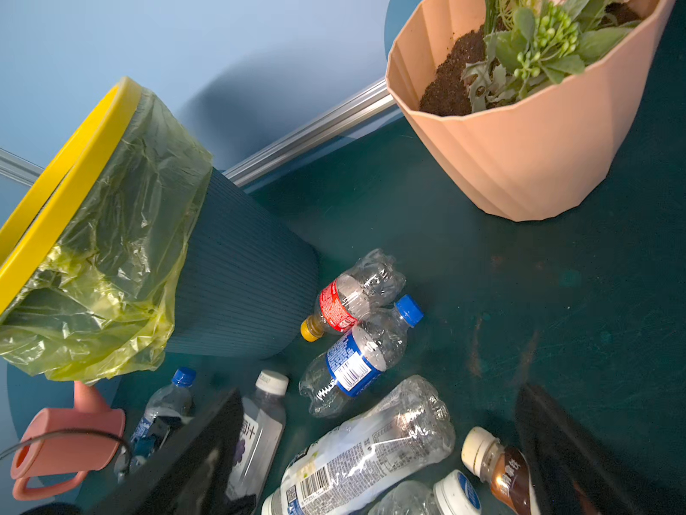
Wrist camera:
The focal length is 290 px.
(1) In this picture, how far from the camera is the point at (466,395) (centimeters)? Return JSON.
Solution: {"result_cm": 28.4}
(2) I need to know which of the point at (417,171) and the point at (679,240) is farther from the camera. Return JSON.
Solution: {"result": "point at (417,171)"}
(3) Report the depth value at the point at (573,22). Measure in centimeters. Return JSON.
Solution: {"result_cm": 15.5}
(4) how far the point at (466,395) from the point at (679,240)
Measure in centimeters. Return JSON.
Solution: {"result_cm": 22.6}
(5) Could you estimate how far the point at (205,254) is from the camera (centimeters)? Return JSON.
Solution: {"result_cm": 30.9}
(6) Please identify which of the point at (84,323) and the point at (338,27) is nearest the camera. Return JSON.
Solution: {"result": "point at (84,323)"}
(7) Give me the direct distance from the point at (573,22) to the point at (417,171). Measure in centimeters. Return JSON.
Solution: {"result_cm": 27.2}
